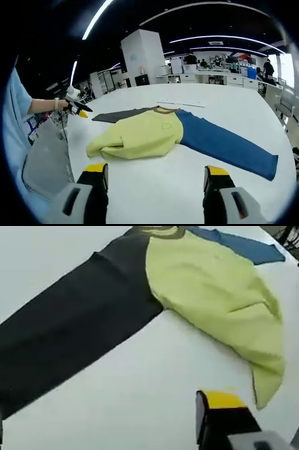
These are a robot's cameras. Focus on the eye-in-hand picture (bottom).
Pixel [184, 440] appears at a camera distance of 0.194 metres.
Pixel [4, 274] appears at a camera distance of 0.234 metres.
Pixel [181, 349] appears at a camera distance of 0.253 metres.
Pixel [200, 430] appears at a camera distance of 0.098 metres.
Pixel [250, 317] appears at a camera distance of 0.274 metres.
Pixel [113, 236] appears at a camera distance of 0.348 metres.
